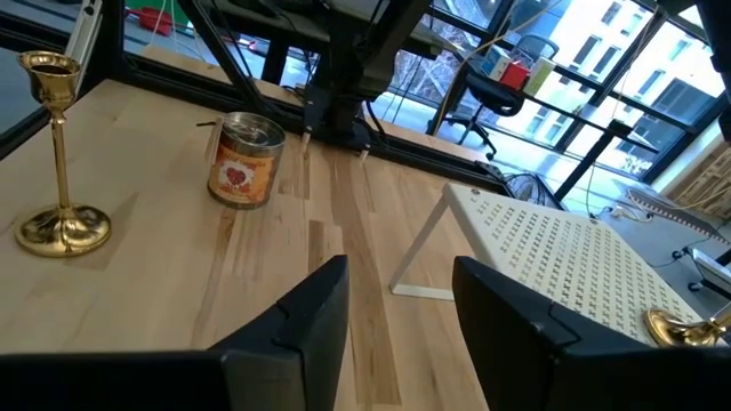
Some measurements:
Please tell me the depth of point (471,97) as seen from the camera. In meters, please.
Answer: Point (471,97) sits about 3.507 meters away.
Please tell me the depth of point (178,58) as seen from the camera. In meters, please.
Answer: Point (178,58) sits about 0.674 meters away.
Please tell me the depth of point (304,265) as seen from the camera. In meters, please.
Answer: Point (304,265) sits about 0.415 meters away.
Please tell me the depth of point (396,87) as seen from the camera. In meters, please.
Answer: Point (396,87) sits about 3.429 meters away.
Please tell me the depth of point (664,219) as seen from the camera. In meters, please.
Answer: Point (664,219) sits about 4.107 meters away.
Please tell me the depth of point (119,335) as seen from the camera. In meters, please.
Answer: Point (119,335) sits about 0.284 meters away.
